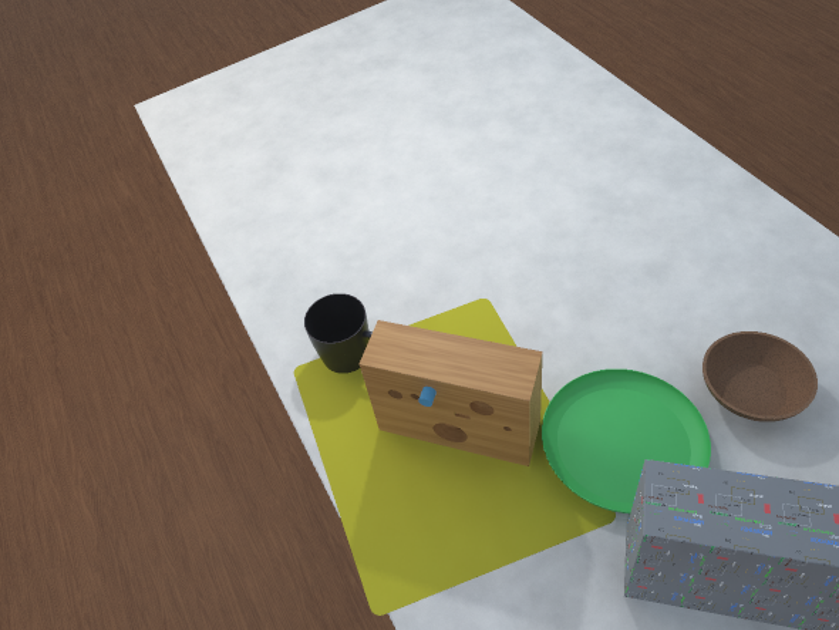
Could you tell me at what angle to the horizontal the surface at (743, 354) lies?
about 51 deg
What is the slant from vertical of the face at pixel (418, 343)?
about 90 deg
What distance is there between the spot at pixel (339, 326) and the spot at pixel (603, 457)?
about 40 centimeters
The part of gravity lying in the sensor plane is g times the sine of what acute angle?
about 38 deg
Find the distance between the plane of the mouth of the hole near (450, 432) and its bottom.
about 2 centimeters
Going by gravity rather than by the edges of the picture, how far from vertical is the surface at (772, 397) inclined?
about 90 deg
